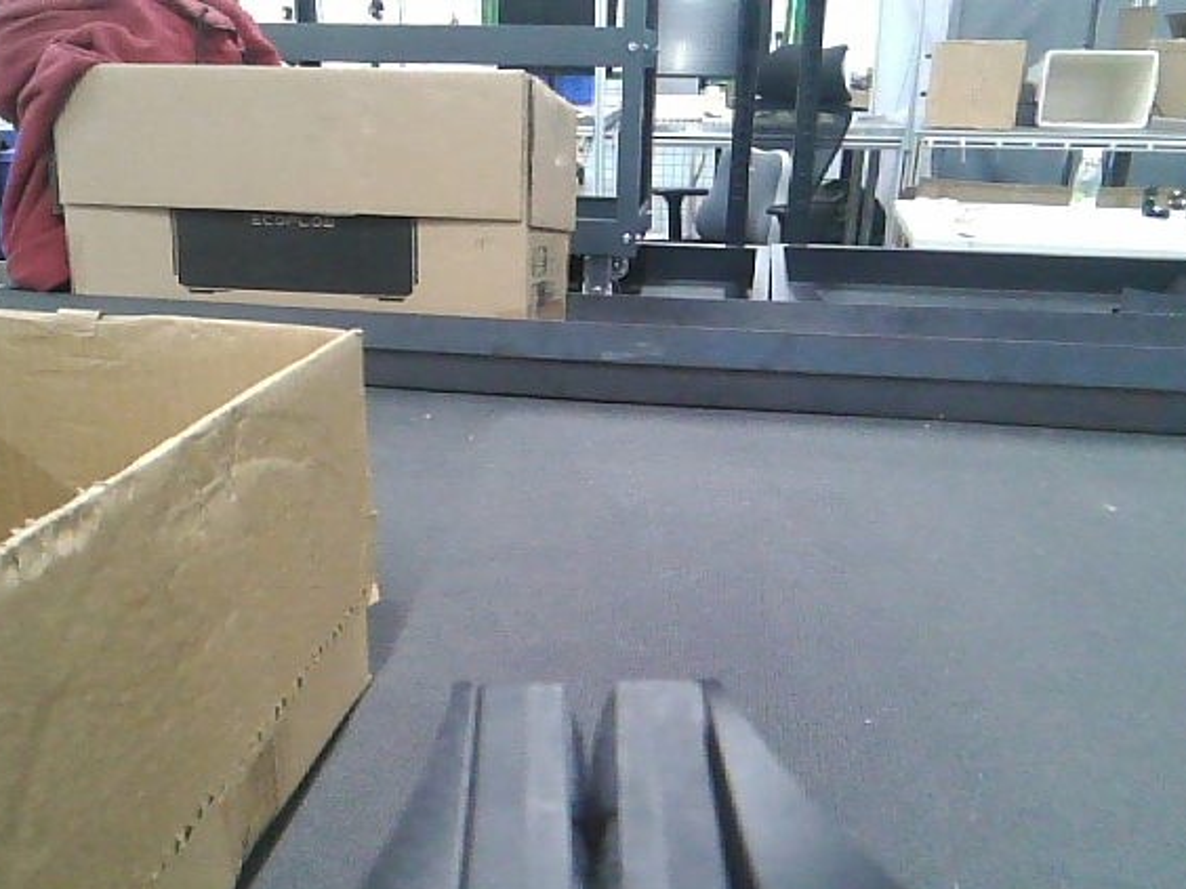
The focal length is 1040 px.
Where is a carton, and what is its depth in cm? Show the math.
Location: (322, 188)
Edges: (58, 186), (576, 194)
Apparent size = √((576 - 58)² + (194 - 186)²) = 518 px
Actual size ≈ 51.4 cm
Depth = focal length · actual size / apparent size = 1040 · 51.4 / 518 = 103.2 cm
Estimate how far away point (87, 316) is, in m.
0.505
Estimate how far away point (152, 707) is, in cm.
32.5
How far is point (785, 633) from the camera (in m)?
0.597
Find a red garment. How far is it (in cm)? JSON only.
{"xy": [38, 43], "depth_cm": 101.8}
